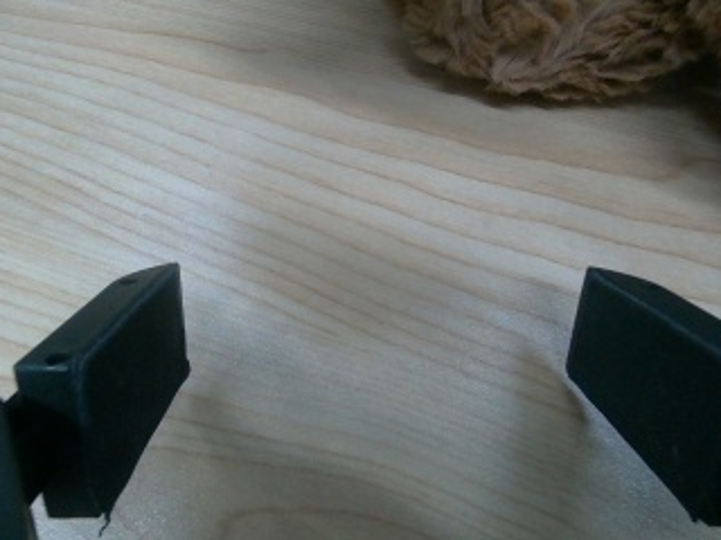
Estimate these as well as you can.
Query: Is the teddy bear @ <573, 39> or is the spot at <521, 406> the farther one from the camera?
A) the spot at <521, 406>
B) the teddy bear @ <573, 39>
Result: B
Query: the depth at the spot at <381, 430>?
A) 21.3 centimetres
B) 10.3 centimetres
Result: B
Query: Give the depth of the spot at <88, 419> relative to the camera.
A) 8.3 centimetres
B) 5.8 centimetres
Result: B
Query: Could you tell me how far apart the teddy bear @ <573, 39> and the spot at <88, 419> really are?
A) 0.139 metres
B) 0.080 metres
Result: A
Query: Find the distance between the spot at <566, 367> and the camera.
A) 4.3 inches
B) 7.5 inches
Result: A
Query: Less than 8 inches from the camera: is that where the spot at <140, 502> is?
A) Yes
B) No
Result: A
